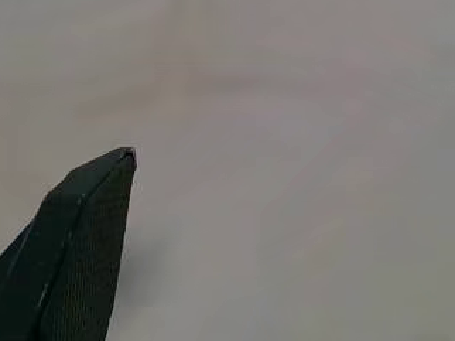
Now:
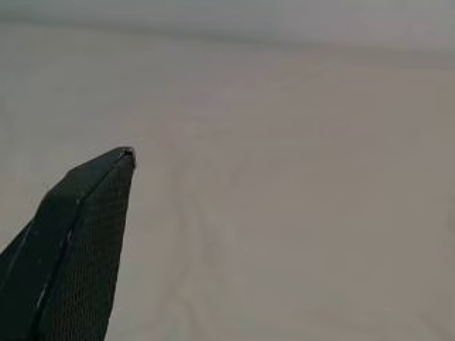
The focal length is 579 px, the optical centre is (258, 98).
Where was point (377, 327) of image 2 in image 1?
[425, 31]
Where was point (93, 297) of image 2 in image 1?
on the gripper
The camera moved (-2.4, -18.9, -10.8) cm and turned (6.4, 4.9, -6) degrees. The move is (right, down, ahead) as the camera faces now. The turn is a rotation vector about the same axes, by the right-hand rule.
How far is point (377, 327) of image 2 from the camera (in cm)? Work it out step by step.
In image 1: (425, 31)
Lens distortion: small
Corrected for the turn = (425, 31) rotated by (-6.4, -4.9, 6) degrees = (374, 111)
Parallax in y = 111 - 327 = -216 px
Pixels from centre = 111 - 98 = 13 px
Depth = (focal length × move down - pixels from centre × move ahead) / parallax = (579 × (-18.9) - 13 × (-10.8)) / (-216) = (-10943.1 - (-140.4)) / (-216) = -10802.7 / (-216) = 50.0 cm
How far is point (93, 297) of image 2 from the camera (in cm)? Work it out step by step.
In image 1: it moves with the camera, so can't triangulate
Estimated depth ≈ 8.6 cm
